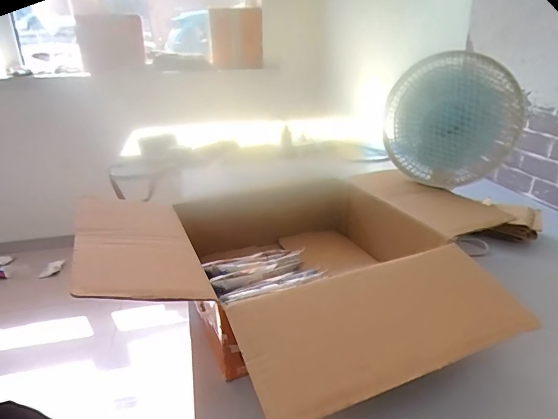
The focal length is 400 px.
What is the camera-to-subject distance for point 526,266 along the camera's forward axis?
0.675 metres

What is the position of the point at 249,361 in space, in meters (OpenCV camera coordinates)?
(-0.026, 0.133, 0.350)

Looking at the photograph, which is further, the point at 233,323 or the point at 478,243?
the point at 478,243

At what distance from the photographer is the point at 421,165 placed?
0.707 meters

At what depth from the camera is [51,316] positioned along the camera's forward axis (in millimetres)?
1749

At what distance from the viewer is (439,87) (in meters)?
0.687

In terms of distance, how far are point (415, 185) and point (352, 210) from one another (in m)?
0.123

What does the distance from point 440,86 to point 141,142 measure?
1206 mm

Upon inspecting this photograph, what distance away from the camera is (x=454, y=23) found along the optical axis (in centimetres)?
180.1

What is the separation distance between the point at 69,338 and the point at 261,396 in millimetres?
1694

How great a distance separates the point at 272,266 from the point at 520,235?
1.623 feet

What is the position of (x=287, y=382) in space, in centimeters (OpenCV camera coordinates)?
(0.7, 14.7, 34.0)

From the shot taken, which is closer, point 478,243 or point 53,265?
point 478,243

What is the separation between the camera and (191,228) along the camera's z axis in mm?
638

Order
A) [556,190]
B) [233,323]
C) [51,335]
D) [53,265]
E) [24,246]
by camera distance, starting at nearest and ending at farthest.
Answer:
[233,323], [556,190], [51,335], [53,265], [24,246]

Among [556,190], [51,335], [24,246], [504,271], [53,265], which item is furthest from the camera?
[24,246]

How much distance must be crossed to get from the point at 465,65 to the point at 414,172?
0.188 meters

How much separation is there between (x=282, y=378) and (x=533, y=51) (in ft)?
2.903

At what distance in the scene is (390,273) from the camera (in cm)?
45.0

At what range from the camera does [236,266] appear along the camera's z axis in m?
0.507

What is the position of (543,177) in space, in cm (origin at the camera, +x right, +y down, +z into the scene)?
(59.4, -7.2, 89.8)

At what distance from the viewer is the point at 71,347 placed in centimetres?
170.8
